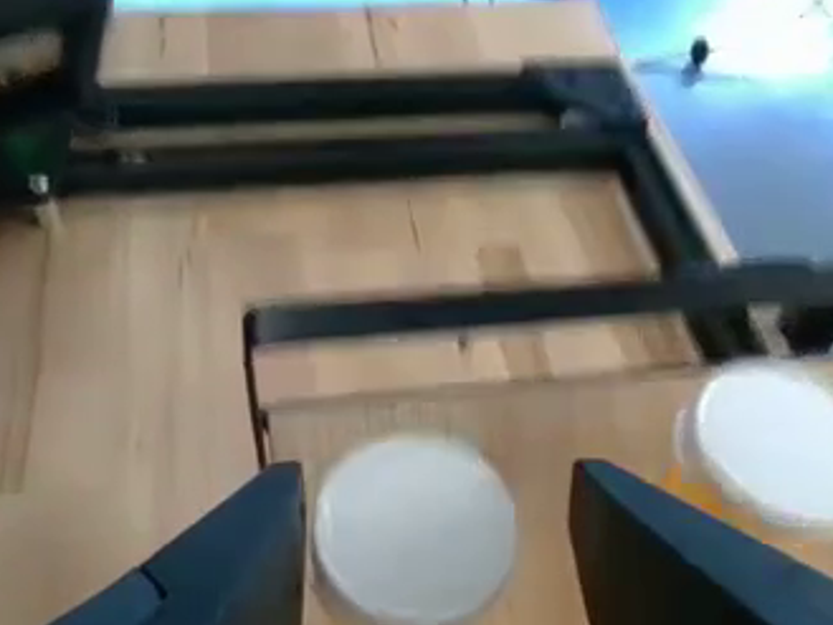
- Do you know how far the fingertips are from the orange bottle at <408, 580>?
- 0.015 metres
